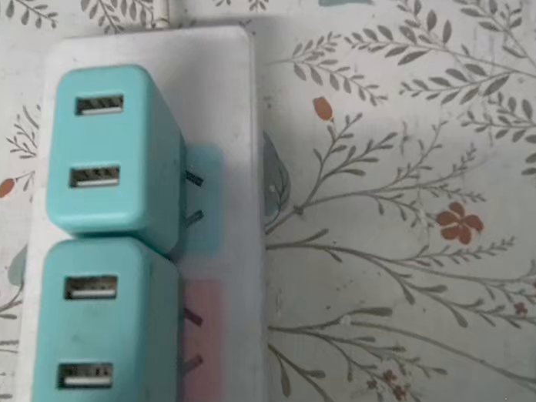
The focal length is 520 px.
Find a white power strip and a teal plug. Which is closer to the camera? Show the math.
White power strip: at (202, 63), depth ~ 18.1 cm
Teal plug: at (115, 179), depth ~ 12.6 cm
Compare the depths: 12.6 < 18.1
Closer: teal plug
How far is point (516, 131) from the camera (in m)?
0.192
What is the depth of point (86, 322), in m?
0.117
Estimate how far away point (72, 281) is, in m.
0.121
